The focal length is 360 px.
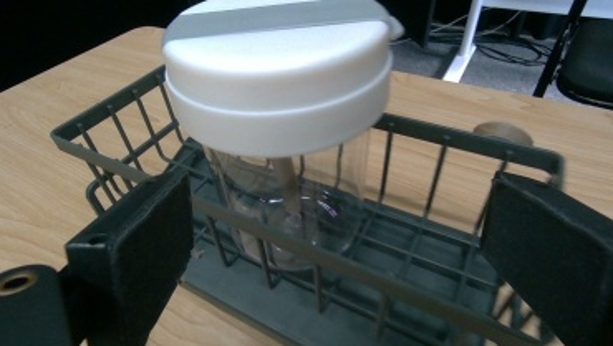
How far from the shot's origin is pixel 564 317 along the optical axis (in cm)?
6.8

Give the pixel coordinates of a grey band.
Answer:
[282,12]

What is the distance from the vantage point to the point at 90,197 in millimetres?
214

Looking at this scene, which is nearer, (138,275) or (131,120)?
(138,275)

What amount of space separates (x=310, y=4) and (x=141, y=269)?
0.111 meters

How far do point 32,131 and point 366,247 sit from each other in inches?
14.54

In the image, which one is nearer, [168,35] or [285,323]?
[168,35]

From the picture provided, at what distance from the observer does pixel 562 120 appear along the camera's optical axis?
342 mm

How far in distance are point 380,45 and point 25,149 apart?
37.9 cm

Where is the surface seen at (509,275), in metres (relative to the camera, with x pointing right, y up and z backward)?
(0.046, -0.023, -0.082)

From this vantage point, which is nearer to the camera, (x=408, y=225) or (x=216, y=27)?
(x=216, y=27)

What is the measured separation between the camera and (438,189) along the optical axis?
282 mm

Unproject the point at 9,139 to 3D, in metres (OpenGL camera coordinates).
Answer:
(-0.304, 0.034, -0.360)

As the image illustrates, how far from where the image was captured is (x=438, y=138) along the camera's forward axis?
0.175 m

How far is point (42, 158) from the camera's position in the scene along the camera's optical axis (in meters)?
0.336

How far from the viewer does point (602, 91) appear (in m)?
0.724

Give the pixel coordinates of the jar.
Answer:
[282,110]

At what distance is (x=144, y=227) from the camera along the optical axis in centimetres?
6.7

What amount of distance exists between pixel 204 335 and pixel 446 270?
0.139 meters
